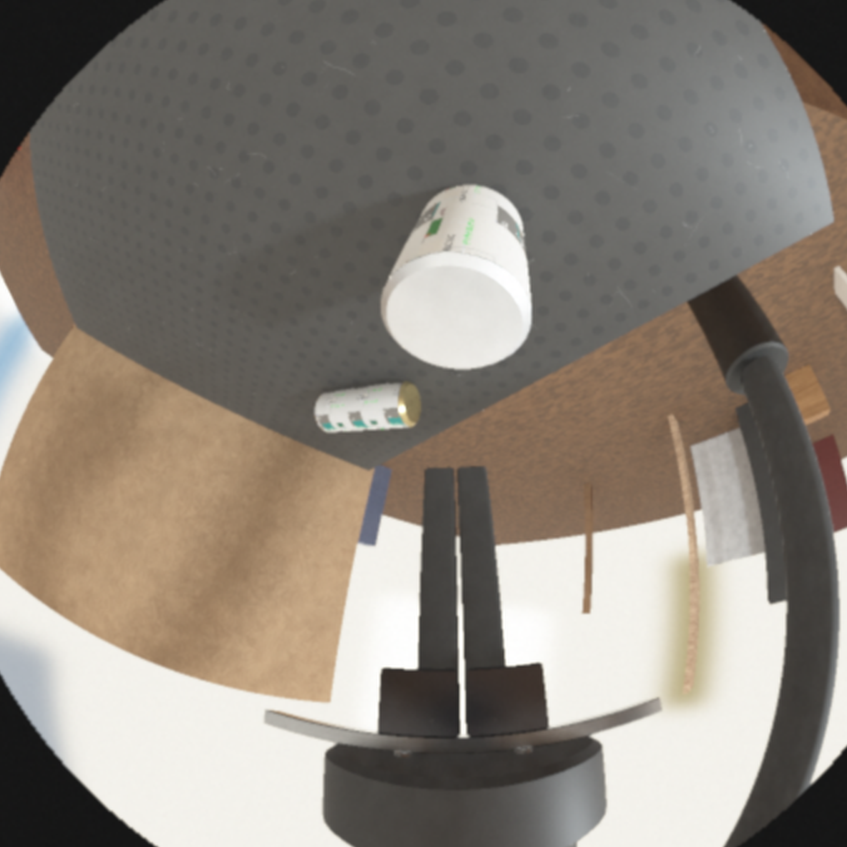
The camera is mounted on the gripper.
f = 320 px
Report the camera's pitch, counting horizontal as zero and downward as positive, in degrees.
29
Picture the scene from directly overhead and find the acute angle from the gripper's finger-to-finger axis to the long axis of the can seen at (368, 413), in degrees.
17
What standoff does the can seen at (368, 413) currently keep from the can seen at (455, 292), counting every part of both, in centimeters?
15.3
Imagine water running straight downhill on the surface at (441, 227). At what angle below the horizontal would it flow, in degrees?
90
